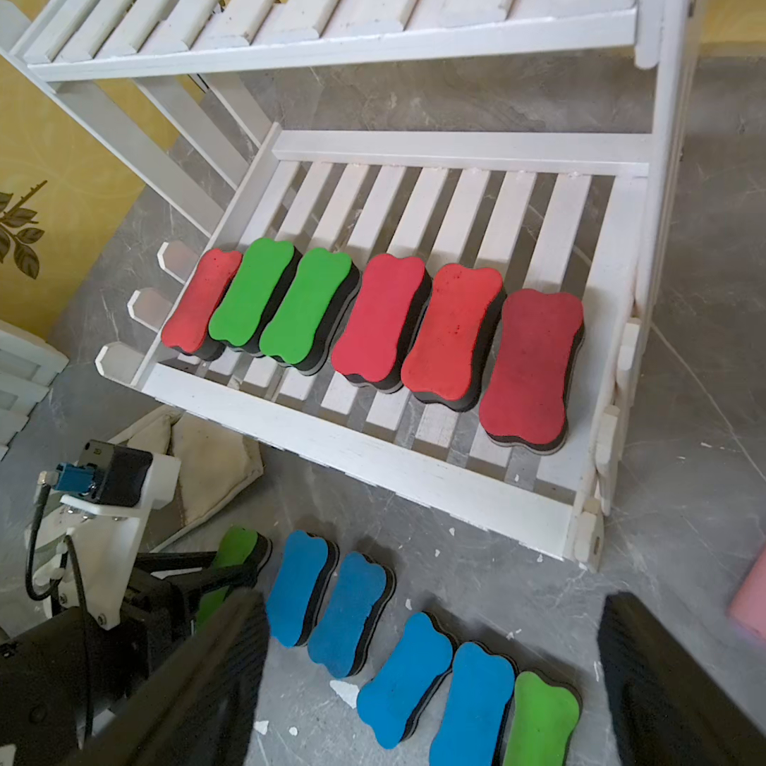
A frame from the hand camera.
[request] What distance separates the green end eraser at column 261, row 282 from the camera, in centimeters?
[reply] 30.0 centimeters
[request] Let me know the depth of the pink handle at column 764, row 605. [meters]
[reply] 0.262 meters
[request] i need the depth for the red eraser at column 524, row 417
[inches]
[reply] 8.4 inches
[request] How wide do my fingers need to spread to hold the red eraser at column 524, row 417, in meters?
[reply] 0.034 meters
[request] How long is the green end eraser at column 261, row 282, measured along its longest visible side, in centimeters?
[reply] 7.1 centimeters
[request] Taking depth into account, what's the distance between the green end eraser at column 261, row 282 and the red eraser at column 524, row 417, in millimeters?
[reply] 184 millimeters
